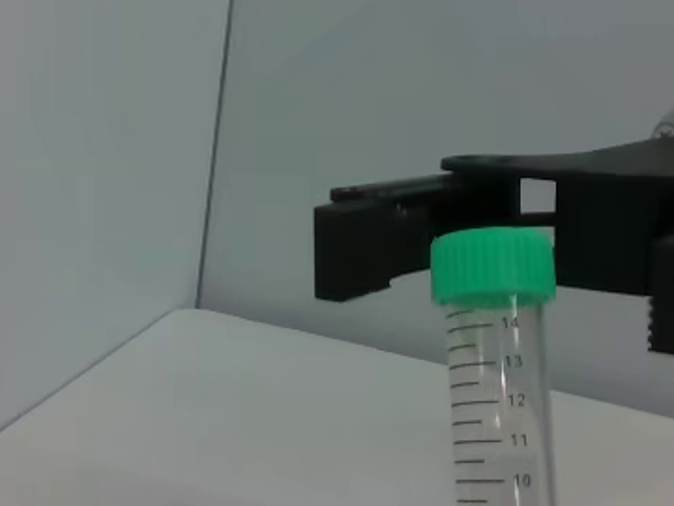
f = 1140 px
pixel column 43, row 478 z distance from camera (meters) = 0.607
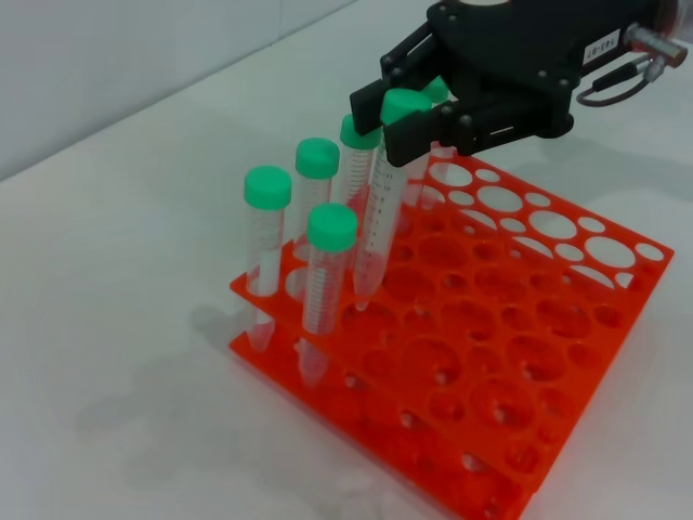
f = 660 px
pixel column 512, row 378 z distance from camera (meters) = 0.309
